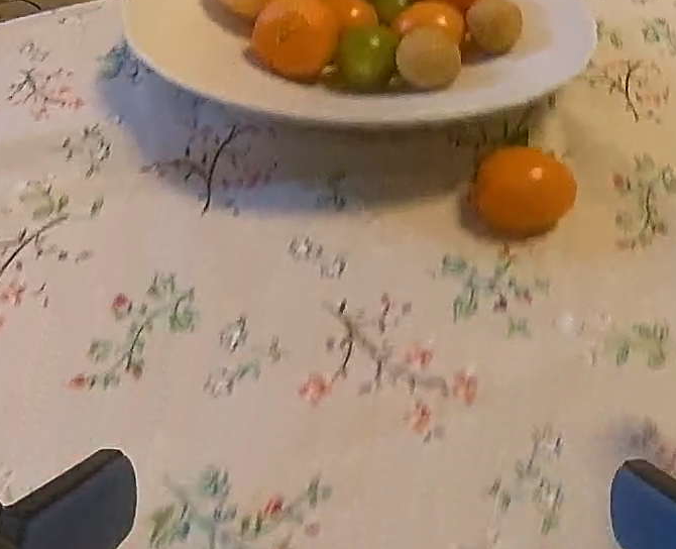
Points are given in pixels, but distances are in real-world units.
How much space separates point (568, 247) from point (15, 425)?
0.671ft

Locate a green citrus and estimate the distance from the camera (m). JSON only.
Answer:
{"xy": [367, 53], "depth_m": 0.317}

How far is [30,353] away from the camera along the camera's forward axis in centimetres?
23.4

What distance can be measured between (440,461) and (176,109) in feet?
0.621

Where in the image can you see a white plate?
(196,59)

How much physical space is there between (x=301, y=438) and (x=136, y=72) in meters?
0.209

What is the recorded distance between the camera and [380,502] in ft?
0.663

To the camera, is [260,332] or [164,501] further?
[260,332]

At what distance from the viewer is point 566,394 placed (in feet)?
0.750

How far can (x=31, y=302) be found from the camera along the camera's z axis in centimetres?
24.9

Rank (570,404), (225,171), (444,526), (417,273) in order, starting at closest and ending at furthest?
1. (444,526)
2. (570,404)
3. (417,273)
4. (225,171)

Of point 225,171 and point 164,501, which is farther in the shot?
point 225,171

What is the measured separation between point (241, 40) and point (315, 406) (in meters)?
0.192

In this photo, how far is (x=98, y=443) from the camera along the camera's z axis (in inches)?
8.34

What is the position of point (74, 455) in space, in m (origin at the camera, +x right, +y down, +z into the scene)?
(-0.078, 0.053, 0.208)

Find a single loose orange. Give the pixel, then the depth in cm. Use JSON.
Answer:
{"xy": [526, 190], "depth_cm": 26.7}

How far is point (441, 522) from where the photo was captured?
0.649 ft

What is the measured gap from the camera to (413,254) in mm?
271

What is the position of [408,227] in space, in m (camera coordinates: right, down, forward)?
(0.026, -0.018, 0.281)

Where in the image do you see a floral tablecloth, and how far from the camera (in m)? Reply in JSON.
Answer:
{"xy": [236, 326], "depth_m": 0.246}

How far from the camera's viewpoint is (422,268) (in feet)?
0.875
